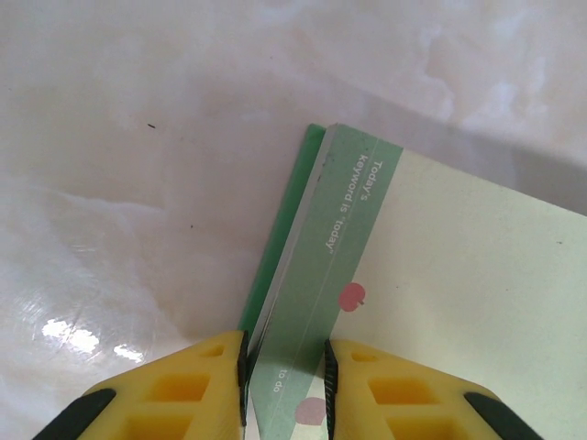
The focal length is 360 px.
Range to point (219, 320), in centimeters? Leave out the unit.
9.9
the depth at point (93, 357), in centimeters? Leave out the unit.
9.5
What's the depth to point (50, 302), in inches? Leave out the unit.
3.5
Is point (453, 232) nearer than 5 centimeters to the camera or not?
no
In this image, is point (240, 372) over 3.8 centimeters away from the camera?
yes
